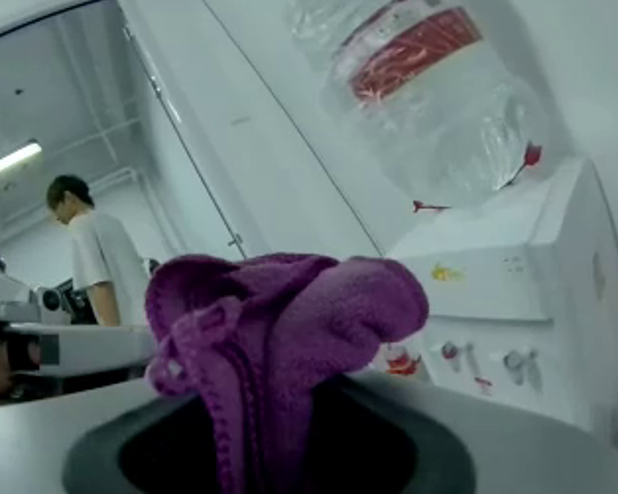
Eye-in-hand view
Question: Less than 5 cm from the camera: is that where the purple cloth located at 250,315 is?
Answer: no

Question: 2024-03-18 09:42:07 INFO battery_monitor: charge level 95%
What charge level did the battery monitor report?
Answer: The battery monitor reported a charge level of 95%.

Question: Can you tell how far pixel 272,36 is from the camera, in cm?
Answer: approximately 73 cm

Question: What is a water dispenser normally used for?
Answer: It is used to pour out drinking water, often hot or cold.

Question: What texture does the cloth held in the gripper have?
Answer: Soft and fuzzy, like terry cloth

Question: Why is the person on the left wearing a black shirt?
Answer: The person's shirt is actually white or very light, not black.

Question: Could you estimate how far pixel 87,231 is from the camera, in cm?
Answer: approximately 101 cm

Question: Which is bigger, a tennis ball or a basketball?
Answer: A basketball is bigger than a tennis ball.

